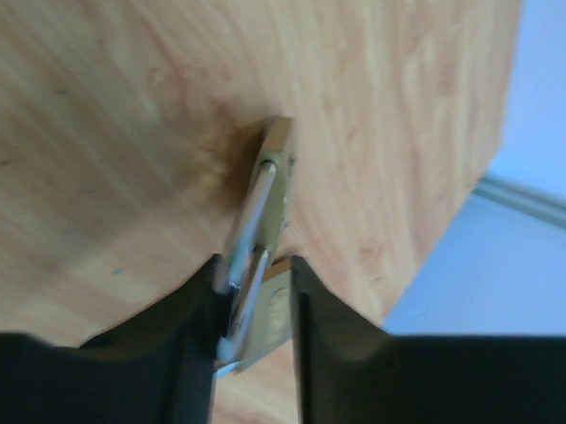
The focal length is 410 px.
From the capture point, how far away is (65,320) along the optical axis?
15.7 cm

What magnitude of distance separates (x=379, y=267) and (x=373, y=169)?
0.428ft

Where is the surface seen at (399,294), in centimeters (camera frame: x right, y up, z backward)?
(13.8, -9.9, -49.1)

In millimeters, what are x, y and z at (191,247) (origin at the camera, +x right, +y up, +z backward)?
(-43, -17, -193)

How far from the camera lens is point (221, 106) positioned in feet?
0.562

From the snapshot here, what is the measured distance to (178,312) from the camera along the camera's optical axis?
9.0 cm

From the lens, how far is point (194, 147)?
0.170 metres

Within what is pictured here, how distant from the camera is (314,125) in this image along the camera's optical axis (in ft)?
0.738

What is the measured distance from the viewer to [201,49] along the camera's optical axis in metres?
0.153

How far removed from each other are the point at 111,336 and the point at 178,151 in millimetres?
101

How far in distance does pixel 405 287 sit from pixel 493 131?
0.721 feet

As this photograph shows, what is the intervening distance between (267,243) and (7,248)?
9.5 cm

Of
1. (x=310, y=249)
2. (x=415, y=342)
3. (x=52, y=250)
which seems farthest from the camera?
(x=310, y=249)

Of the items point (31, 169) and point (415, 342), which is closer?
point (415, 342)

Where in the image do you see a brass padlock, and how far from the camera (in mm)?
(275,312), 248 mm

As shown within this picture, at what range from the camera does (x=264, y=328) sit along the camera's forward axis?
246 mm

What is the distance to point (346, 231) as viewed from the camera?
0.312m

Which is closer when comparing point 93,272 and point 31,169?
point 31,169
